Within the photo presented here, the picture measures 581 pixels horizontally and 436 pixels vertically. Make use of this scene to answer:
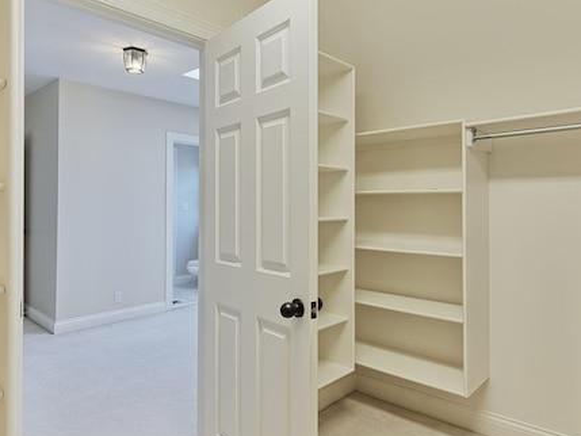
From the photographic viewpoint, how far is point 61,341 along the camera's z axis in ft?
13.4

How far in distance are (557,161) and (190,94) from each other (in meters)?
4.00

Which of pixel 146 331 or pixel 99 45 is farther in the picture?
pixel 146 331

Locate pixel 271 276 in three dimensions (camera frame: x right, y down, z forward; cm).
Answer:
(-7, 23, 163)

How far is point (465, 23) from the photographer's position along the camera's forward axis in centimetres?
213

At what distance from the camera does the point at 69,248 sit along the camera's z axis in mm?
4352

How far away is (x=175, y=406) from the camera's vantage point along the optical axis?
9.09 ft

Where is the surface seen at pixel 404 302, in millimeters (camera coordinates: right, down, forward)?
(671, 492, 2331)

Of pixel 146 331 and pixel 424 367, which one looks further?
pixel 146 331

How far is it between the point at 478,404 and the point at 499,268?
2.54ft

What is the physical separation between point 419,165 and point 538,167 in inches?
24.7

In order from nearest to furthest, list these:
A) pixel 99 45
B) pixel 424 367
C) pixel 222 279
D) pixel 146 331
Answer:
1. pixel 222 279
2. pixel 424 367
3. pixel 99 45
4. pixel 146 331

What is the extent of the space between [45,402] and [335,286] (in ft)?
7.08

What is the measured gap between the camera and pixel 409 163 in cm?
238

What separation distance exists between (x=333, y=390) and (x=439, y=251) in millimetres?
1190

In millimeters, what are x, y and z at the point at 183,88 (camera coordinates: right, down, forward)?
(-1186, -1457, 4550)

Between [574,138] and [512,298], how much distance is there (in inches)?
34.0

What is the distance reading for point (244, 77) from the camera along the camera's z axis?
1.75 meters

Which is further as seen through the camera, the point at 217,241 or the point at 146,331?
the point at 146,331

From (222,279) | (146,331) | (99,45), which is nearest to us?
(222,279)

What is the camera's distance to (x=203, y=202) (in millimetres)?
2060

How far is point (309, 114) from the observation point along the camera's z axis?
4.77 feet

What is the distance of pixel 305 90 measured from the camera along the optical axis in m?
1.46
